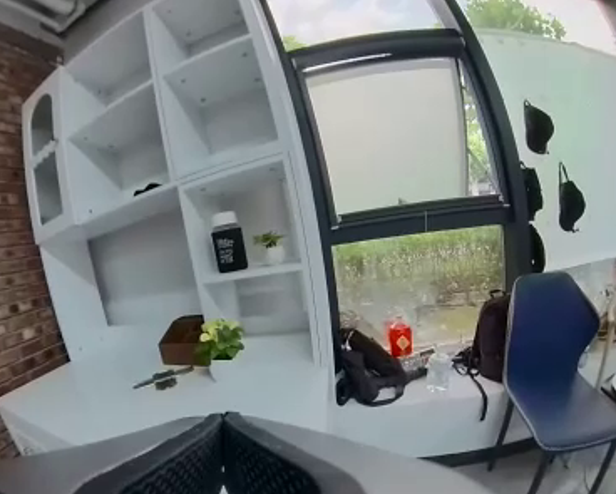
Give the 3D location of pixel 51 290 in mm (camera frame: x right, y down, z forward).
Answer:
(-948, 133, 621)

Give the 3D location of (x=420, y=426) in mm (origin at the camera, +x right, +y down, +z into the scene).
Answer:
(494, 675, 871)

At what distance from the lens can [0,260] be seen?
0.498 metres

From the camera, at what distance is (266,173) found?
0.616m

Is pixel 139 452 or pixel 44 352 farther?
pixel 44 352

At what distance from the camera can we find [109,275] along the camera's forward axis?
0.898 m

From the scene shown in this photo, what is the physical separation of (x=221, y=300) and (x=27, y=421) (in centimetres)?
63.8

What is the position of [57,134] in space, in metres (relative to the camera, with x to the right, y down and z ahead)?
(-0.789, -0.428, 0.560)

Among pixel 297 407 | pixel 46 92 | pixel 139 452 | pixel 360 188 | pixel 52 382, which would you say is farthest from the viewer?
pixel 360 188

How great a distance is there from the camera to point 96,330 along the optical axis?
2.603 feet

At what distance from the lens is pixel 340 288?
1228 mm

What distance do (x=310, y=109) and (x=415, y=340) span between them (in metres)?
1.195

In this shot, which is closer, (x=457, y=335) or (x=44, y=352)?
(x=44, y=352)

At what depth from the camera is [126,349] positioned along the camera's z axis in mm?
757

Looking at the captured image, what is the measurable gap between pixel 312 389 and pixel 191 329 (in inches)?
17.55

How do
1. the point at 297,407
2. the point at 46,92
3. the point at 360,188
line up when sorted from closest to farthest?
the point at 297,407 → the point at 46,92 → the point at 360,188

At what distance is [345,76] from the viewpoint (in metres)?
1.187

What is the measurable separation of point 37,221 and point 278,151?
90.8cm

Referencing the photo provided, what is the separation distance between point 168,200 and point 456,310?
134.8cm

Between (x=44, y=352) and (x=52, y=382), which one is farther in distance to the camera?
(x=44, y=352)

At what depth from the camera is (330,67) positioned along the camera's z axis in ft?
3.729

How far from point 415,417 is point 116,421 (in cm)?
103.1

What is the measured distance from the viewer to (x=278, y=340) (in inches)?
29.10
